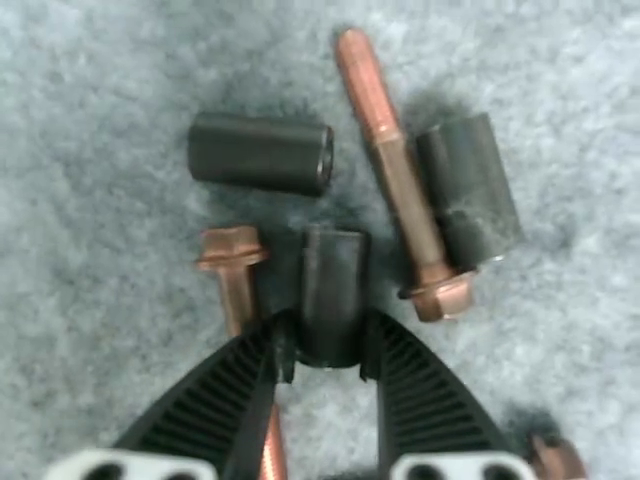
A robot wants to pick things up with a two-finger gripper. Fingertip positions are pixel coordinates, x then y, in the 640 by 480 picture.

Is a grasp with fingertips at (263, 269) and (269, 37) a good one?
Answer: No

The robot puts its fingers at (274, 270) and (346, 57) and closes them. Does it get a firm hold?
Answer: No

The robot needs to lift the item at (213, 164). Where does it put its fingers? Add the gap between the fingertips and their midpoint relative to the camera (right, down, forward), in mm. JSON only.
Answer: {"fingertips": [[156, 160], [381, 150]], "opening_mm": 59, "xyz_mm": [-17, -22, 117]}

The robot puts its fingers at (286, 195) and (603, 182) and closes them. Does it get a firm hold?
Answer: No

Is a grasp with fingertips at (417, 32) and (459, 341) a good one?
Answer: Yes

